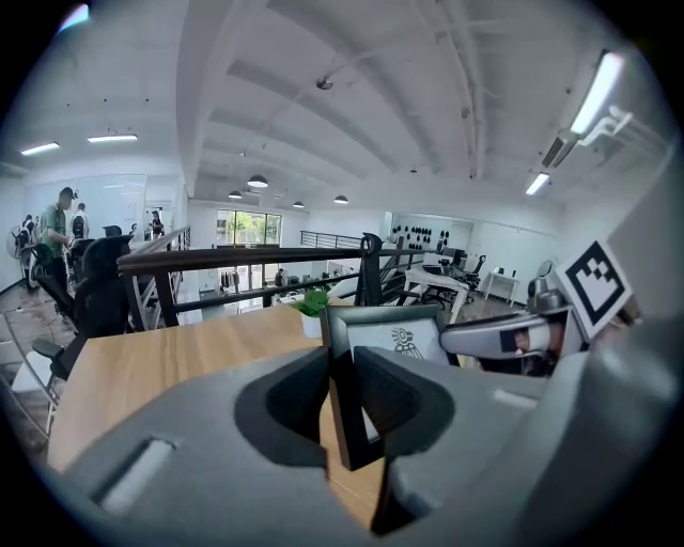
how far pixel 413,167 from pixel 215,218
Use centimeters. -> 781 cm
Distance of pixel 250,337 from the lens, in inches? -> Roughly 20 in from the viewpoint.
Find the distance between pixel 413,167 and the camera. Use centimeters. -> It's roughly 471 cm from the lens.
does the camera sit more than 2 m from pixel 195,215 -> yes
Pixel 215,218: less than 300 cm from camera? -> no
